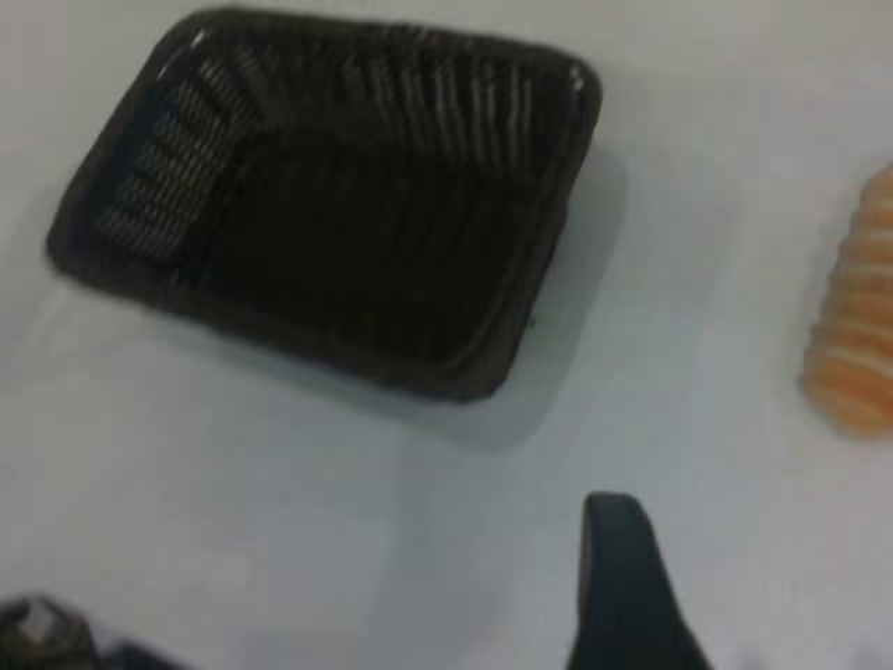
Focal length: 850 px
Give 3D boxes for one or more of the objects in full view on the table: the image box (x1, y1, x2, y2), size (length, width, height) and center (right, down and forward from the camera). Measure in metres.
black wicker basket: [47, 10, 601, 399], [0.279, 0.191, 0.112], [-0.061, -0.070, 0.506] m

